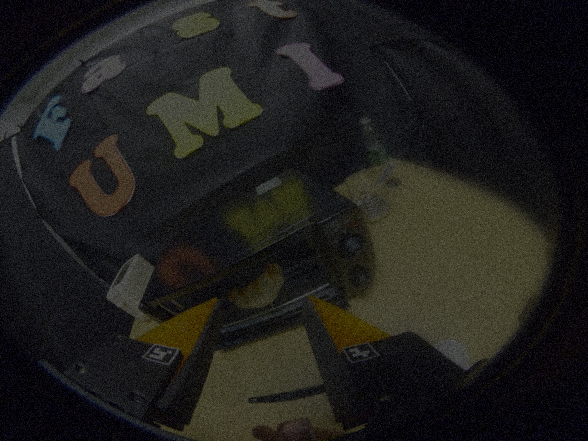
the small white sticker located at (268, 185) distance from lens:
14.9 in
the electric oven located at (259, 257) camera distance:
8.3 in
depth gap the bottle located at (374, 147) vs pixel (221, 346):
9.1 in
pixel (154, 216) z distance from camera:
22.9 in
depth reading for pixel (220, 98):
20.2 in
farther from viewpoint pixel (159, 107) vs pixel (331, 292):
Pixel (159, 107)
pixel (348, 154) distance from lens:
27.7 in
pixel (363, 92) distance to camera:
24.0 in
